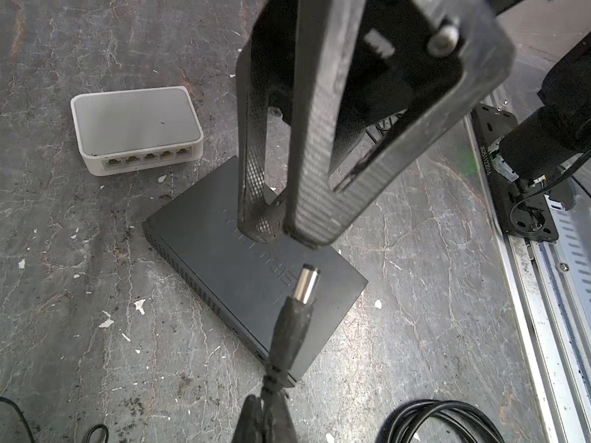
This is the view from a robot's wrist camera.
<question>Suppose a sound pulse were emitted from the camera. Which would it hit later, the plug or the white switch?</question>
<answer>the white switch</answer>
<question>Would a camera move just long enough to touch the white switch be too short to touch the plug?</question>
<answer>no</answer>
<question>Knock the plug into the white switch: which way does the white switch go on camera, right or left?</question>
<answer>left</answer>
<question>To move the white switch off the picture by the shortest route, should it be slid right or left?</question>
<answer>left</answer>
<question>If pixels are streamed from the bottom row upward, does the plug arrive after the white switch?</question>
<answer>no</answer>
